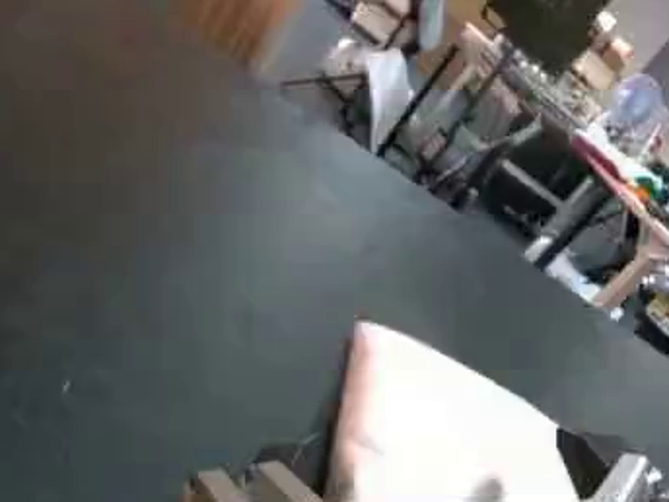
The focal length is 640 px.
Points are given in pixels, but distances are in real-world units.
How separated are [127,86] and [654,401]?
0.467 m

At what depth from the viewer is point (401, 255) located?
438mm

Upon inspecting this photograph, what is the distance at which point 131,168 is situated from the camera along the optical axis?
32.9cm

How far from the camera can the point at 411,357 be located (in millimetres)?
324

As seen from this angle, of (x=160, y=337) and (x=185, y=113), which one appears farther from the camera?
(x=185, y=113)

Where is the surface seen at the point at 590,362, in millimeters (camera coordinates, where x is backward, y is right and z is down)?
(-494, 207, 90)

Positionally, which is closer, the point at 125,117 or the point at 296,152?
the point at 125,117

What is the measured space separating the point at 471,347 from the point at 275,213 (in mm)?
145

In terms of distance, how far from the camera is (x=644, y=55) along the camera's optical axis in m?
7.158

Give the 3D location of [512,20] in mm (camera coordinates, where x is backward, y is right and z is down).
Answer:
(-2188, 612, -786)

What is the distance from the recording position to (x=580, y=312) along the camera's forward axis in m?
0.584

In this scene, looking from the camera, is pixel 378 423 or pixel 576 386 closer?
pixel 378 423

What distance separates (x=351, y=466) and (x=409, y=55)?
4005 mm

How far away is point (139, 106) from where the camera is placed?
0.384 metres

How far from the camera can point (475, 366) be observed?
377mm

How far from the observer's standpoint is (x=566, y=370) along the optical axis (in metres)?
0.456

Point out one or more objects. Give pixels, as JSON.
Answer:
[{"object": "shirt", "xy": [436, 432]}]
